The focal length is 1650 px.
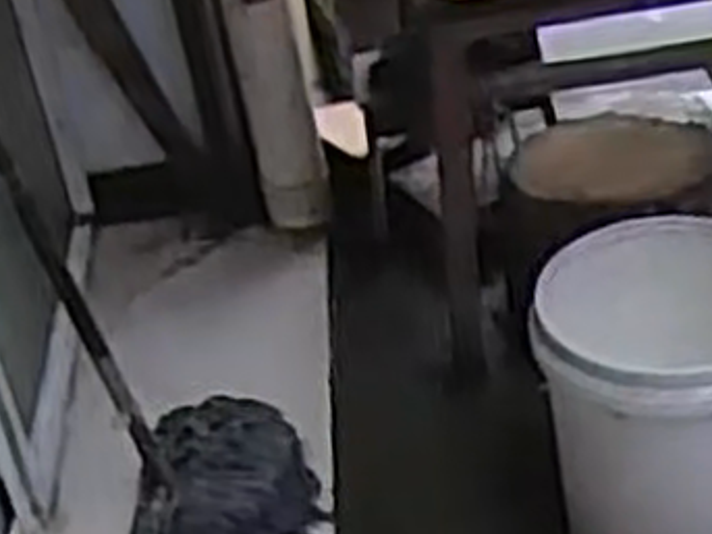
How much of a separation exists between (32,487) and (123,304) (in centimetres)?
56.1

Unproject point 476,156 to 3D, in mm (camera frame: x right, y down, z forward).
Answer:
(157, -144, 2153)

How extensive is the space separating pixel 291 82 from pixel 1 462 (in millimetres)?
751

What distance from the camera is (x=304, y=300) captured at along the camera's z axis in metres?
2.564

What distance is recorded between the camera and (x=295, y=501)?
2.073m

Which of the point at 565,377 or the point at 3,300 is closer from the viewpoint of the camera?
the point at 565,377

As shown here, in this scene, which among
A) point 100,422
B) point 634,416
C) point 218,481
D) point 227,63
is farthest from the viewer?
point 227,63

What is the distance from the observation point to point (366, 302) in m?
2.619

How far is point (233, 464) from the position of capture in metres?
2.089

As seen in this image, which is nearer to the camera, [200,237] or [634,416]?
[634,416]

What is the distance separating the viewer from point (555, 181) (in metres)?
2.183

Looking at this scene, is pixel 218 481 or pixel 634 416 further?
pixel 218 481

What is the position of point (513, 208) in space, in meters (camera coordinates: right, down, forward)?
(0.210, -0.078, 2.202)

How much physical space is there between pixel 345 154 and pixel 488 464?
2.137 feet

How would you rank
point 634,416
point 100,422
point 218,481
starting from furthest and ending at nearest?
point 100,422 → point 218,481 → point 634,416

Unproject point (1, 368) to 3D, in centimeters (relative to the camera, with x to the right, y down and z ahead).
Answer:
(-44.9, 12.9, 207.7)

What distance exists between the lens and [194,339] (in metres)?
2.629

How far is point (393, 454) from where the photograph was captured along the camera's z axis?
2.114 meters

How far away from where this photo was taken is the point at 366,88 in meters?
2.513

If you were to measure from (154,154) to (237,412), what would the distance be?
2.158ft

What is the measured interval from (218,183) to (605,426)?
1.019 metres

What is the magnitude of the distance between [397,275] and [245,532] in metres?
0.698

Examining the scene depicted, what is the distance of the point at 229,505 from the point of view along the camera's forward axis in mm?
2054
